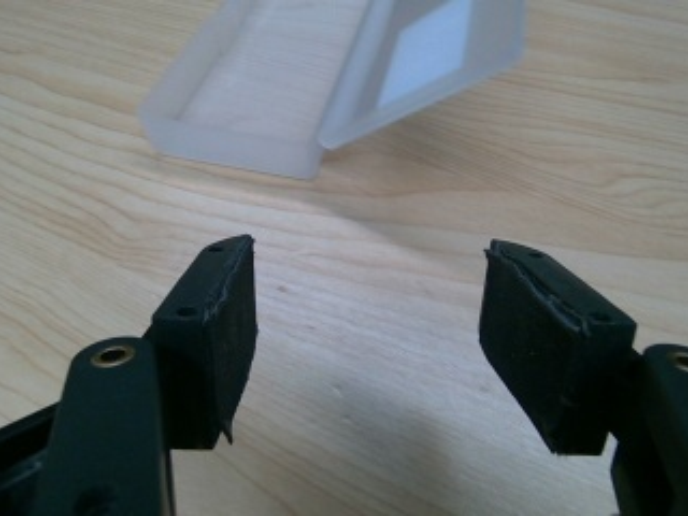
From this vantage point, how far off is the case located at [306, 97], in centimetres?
About 20.8 cm.
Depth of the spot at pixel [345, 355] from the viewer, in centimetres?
I'd estimate 14.1 cm.
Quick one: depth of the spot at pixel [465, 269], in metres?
Around 0.158 m.
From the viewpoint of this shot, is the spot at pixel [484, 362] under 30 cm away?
yes
